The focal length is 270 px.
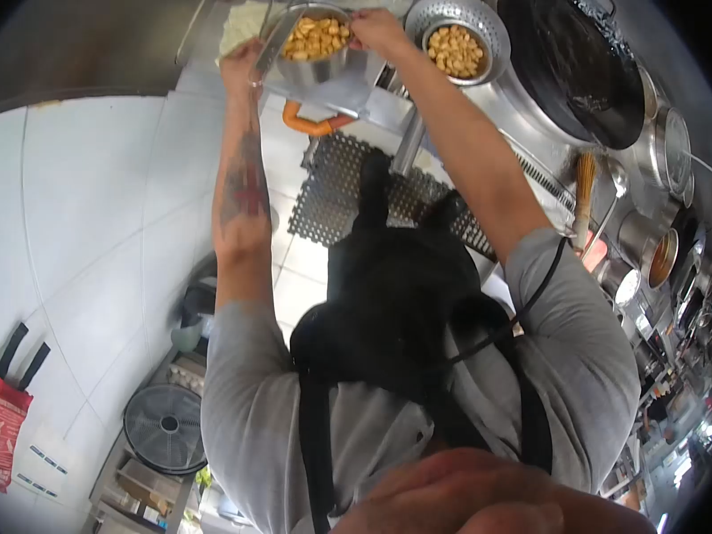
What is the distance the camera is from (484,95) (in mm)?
524

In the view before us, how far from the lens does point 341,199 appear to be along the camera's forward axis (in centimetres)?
135.6

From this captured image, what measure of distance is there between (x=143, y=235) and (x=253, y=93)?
0.609 metres

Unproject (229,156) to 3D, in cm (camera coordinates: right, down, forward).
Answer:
(-17.1, -15.4, 32.3)

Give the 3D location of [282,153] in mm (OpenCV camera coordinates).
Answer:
(-362, -573, 1250)

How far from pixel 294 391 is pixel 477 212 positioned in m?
0.284

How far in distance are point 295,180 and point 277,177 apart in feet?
0.350

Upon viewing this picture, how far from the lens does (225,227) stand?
1.102 feet

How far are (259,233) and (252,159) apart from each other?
10.9 centimetres

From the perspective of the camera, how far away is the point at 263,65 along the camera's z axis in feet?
0.891

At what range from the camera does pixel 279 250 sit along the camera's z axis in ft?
4.883

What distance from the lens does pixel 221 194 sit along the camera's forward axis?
0.331 meters

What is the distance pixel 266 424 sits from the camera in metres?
0.193

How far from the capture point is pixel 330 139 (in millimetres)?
1217

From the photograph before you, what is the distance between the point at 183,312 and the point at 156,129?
0.905 metres

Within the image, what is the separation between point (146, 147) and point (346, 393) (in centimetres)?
71.5

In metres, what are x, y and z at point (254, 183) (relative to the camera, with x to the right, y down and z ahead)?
(-0.141, -0.120, 0.353)

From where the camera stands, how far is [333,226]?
1428mm
